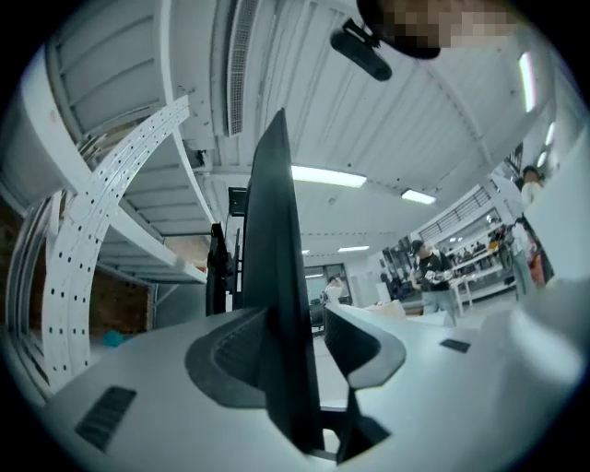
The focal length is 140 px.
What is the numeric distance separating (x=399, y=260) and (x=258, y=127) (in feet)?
23.449

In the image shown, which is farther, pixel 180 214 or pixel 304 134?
pixel 304 134

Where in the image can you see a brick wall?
[123,300]

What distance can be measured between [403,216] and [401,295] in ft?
12.011

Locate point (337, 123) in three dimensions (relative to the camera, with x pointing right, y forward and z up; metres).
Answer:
(0.487, 1.281, 1.290)

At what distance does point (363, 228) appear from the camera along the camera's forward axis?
3765 millimetres

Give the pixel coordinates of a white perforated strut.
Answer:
[101, 208]

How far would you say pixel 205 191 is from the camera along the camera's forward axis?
1.434 meters

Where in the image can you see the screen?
(280, 240)

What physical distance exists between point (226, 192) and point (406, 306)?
6026mm

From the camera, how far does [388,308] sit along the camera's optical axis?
2.387 metres

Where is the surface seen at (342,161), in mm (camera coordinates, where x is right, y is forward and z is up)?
(673, 1773, 1062)

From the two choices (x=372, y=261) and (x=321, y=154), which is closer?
(x=321, y=154)

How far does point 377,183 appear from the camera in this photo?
221.4cm

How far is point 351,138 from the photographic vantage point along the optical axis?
4.797ft

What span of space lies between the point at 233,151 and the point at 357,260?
18.615 ft

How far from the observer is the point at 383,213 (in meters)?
3.171

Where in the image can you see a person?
(427,266)

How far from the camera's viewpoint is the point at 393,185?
227.4 centimetres

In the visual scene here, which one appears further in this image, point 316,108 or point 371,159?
point 371,159

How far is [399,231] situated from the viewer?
4.435 m

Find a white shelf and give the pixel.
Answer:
(153, 254)
